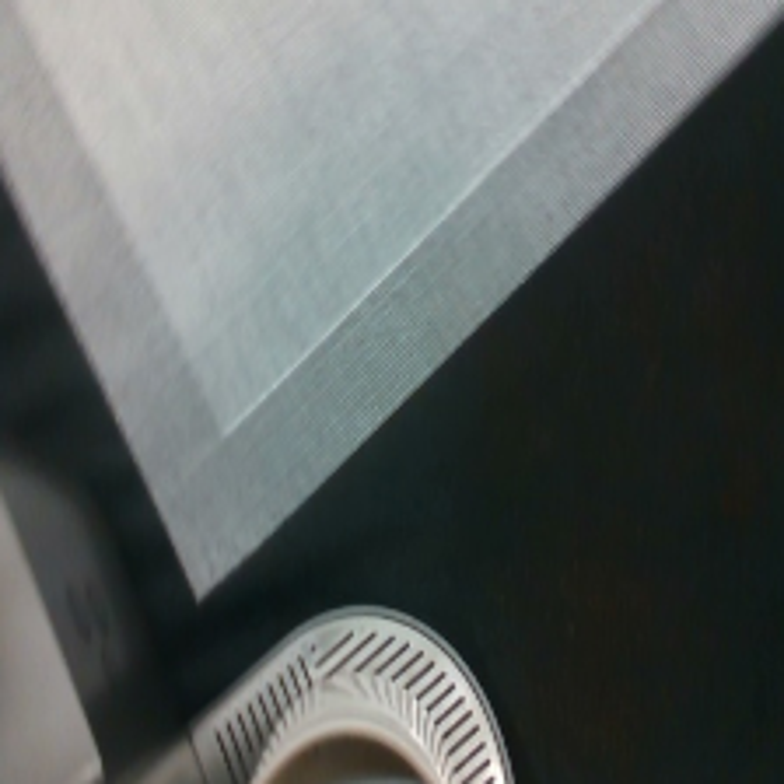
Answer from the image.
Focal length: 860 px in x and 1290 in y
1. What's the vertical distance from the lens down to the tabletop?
44.7 cm
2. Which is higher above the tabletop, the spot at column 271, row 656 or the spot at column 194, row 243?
The spot at column 271, row 656
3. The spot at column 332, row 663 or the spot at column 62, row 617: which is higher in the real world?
The spot at column 62, row 617
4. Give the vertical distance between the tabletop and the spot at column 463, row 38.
0.0 cm
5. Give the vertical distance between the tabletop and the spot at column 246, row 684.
2.1 cm
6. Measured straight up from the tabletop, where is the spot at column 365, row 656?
2.4 cm
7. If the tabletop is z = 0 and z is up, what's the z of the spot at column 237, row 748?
2.2 cm
